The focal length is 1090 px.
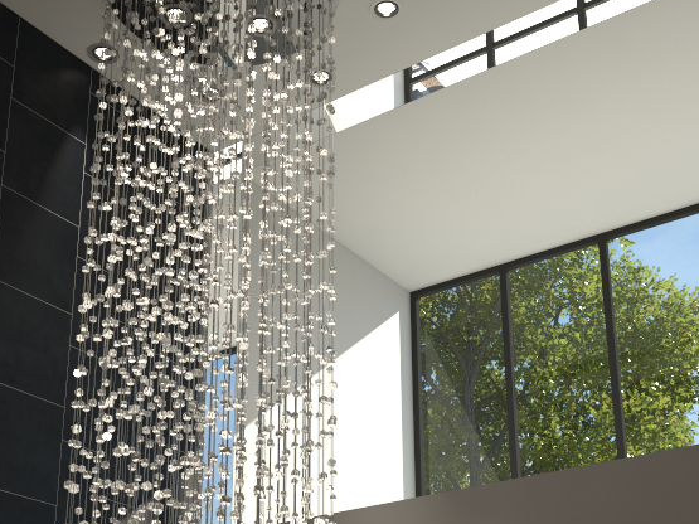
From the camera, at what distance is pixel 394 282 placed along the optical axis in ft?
31.0

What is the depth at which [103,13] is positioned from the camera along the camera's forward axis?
6.04 metres

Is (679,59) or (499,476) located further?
(499,476)

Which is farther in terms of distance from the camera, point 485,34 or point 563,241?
point 563,241

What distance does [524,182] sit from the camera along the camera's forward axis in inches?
319

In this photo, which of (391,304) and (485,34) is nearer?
(485,34)

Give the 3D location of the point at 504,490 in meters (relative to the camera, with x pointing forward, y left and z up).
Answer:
(5.74, -0.84, -1.22)

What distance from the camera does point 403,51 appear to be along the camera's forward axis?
684 cm

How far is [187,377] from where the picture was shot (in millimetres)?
4702

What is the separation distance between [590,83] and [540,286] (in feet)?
7.26

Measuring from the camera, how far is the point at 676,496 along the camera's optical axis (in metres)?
5.19

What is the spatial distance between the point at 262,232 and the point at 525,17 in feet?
8.07

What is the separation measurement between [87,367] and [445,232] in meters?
3.53

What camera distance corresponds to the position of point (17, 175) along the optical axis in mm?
6122

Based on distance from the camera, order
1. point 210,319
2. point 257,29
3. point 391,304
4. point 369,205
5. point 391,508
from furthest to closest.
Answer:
point 391,304 → point 369,205 → point 210,319 → point 257,29 → point 391,508

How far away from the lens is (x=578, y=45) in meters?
6.82

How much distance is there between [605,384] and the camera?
27.0 ft

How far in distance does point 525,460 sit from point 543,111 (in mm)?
2677

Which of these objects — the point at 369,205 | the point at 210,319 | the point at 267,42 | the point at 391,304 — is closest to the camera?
the point at 267,42

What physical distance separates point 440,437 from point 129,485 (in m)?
4.81

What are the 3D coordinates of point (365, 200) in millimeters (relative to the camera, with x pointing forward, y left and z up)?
(8316, -122, 436)

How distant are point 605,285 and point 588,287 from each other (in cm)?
15

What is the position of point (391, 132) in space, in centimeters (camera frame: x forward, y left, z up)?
(757, -28, 84)
